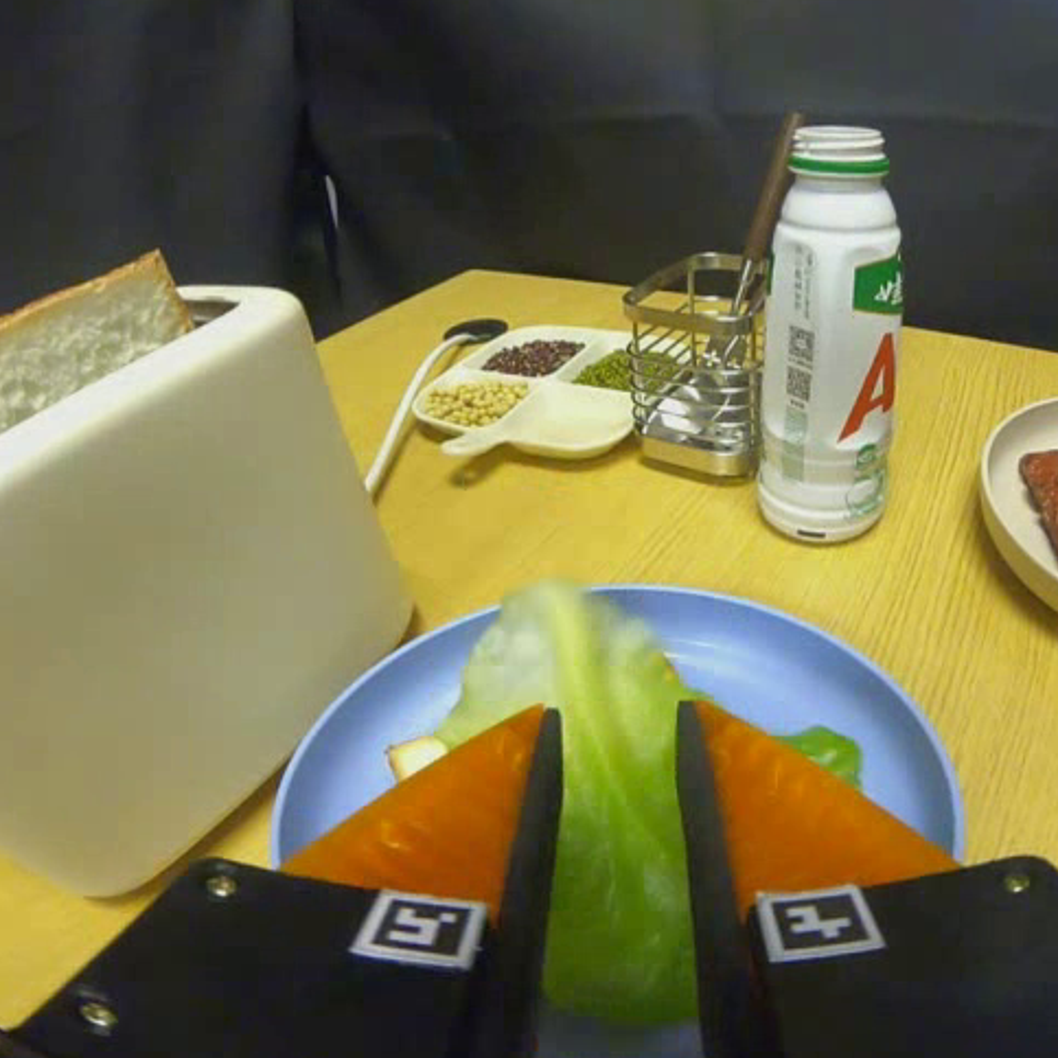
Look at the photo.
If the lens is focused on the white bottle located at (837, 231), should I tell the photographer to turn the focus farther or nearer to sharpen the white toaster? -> Nearer
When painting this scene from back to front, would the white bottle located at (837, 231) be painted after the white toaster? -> No
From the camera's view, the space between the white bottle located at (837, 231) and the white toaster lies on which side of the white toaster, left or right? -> Right
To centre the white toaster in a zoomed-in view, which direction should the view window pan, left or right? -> Left
